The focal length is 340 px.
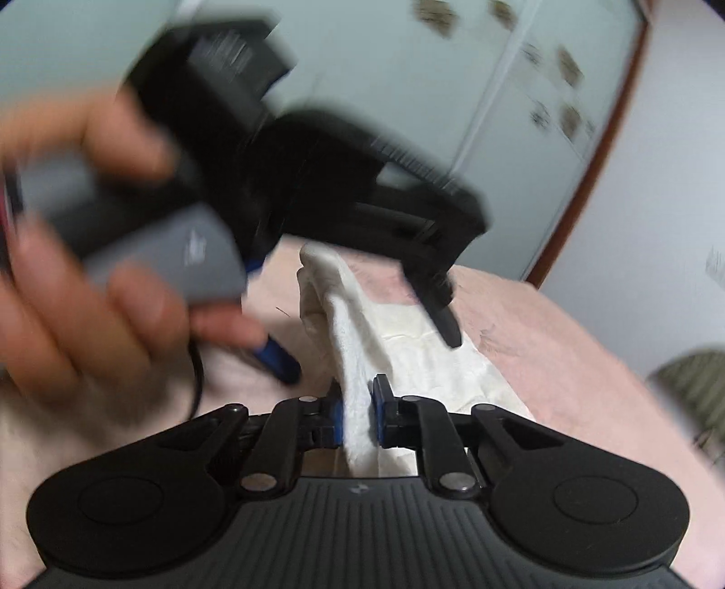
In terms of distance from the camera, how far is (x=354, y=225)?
0.445ft

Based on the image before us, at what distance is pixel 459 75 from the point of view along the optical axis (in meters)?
0.673

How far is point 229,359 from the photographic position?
202mm

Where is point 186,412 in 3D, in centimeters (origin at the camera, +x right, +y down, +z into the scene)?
(-9.8, 6.0, 16.2)

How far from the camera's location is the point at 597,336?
48.69 inches

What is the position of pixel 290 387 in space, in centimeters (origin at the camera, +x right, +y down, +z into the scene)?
(-4.6, 5.2, 20.4)

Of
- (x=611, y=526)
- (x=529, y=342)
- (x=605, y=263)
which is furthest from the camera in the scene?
(x=605, y=263)

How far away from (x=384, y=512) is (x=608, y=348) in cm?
156.9

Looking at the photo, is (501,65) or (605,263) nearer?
(501,65)

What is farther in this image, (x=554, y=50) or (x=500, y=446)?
(x=554, y=50)

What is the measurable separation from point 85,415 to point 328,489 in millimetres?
159

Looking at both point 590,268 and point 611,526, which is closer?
point 611,526

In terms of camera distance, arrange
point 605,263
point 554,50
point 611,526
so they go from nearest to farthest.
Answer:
point 611,526, point 554,50, point 605,263

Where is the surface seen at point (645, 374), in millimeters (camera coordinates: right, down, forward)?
(1185, 291, 1026)

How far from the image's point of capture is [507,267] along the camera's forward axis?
136.7cm

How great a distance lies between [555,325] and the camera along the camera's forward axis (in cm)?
58.1

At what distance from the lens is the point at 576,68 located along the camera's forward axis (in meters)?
0.801

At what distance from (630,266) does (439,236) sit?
1486 millimetres

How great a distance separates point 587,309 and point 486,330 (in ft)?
4.005

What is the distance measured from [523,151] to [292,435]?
1174 mm

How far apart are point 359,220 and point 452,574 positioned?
12.4 centimetres

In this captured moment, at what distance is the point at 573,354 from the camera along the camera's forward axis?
499 mm

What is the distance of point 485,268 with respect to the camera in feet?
4.187
